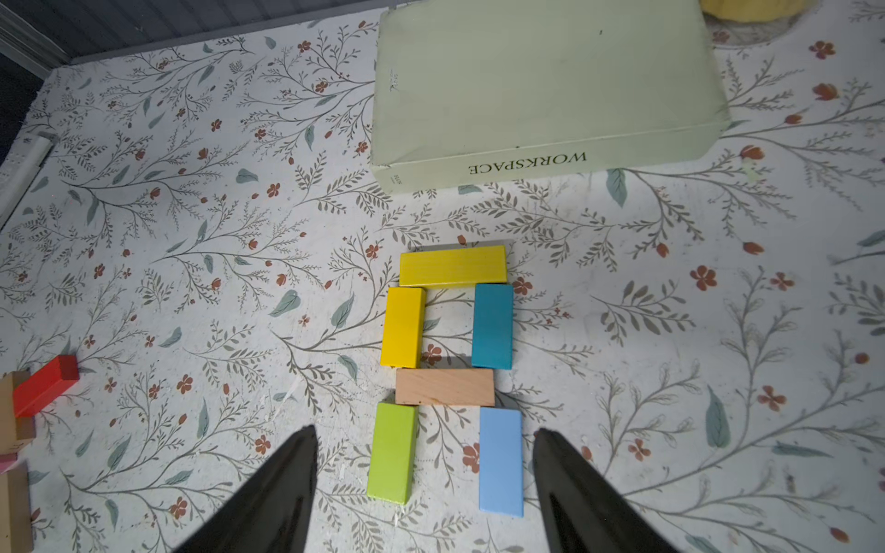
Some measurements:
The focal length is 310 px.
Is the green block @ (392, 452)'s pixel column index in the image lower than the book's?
yes
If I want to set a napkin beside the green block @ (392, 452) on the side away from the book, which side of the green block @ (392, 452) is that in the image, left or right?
left
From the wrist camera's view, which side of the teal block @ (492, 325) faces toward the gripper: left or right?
left
